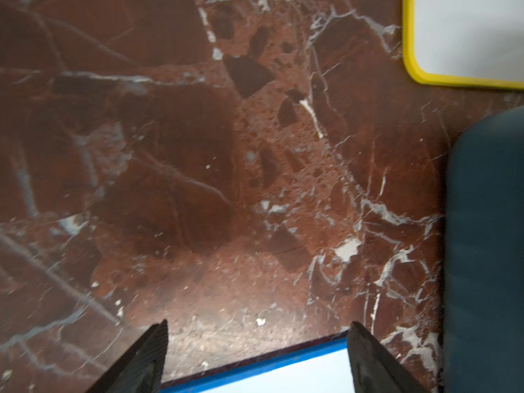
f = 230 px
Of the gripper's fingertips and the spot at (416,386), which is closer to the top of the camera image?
the gripper's fingertips
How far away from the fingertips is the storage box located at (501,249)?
approx. 16.9cm
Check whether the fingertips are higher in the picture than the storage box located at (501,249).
no
